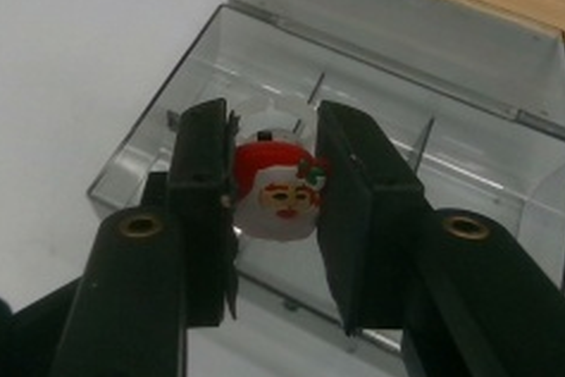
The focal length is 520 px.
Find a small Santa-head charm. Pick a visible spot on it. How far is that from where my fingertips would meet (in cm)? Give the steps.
Where the fingertips would meet: pixel (261, 149), depth ≈ 11.2 cm
Small Santa-head charm: pixel (280, 172), depth ≈ 9.2 cm
Ahead = object depth − fingertip depth = 9.2 − 11.2 = -2.0 cm
Right of the fingertips ≈ 0.2 cm
Down from the fingertips ≈ 0.3 cm
Total distance = √(ahead² + right² + down²) = √((-2.0)² + 0.2² + 0.3²) = 2.0 cm
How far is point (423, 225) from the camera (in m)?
0.071
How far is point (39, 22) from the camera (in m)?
0.317
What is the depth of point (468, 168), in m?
0.264
